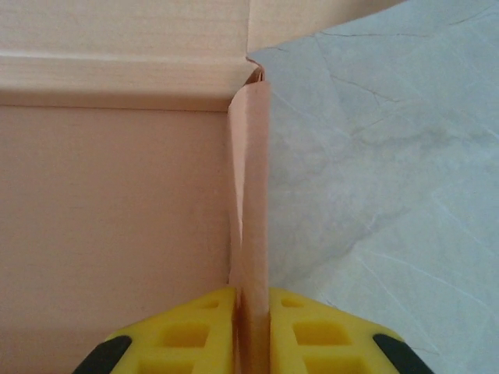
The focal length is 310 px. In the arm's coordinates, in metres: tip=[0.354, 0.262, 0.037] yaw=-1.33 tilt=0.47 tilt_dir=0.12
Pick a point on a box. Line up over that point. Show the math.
Box: at (136, 101)
Going straight down, the gripper lands at: (250, 303)
Gap right in the picture ~ -0.038 m
Gap up in the picture ~ 0.067 m
Picture right, in the arm's axes = (cos(yaw), sin(yaw)) = (cos(-1.33), sin(-1.33)) = (0.238, -0.971)
Picture up, in the arm's axes = (-sin(yaw), cos(yaw)) = (0.971, 0.238)
Move = gap right * picture right + gap up * picture up = -0.038 * (0.238, -0.971) + 0.067 * (0.971, 0.238) = (0.056, 0.053) m
Target = tip + move = (0.354, 0.262) + (0.056, 0.053) = (0.410, 0.315) m
Length of the move = sqrt(0.056**2 + 0.053**2) = 0.077 m
Lined up to begin with (within 0.02 m)? 0.077 >= 0.02, so no
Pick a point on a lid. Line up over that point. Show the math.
Lid: at (125, 54)
Going straight down, the gripper lands at: (250, 303)
Gap right in the picture ~ -0.042 m
Gap up in the picture ~ 0.083 m
Picture right, in the arm's axes = (cos(yaw), sin(yaw)) = (cos(-1.33), sin(-1.33)) = (0.238, -0.971)
Picture up, in the arm's axes = (-sin(yaw), cos(yaw)) = (0.971, 0.238)
Move = gap right * picture right + gap up * picture up = -0.042 * (0.238, -0.971) + 0.083 * (0.971, 0.238) = (0.071, 0.061) m
Target = tip + move = (0.354, 0.262) + (0.071, 0.061) = (0.425, 0.323) m
Length of the move = sqrt(0.071**2 + 0.061**2) = 0.094 m
Lined up to begin with (within 0.02 m)? 0.094 >= 0.02, so no
